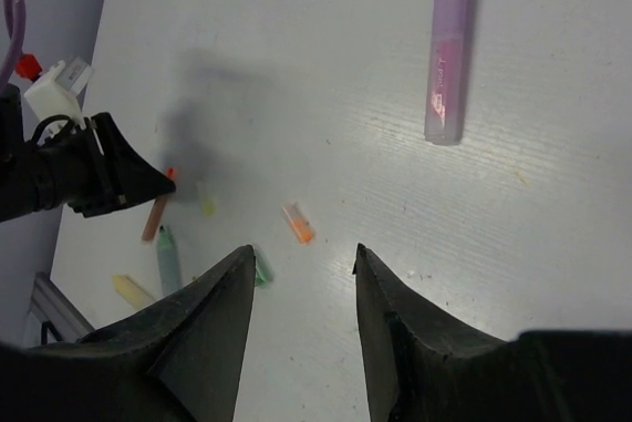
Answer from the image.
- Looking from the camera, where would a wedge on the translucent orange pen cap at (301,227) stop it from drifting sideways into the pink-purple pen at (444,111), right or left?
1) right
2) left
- 1)
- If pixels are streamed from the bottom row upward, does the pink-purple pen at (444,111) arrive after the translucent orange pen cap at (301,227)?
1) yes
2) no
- 1)
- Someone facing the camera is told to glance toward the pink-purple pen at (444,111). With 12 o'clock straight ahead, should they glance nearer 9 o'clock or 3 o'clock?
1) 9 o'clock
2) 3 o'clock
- 1)
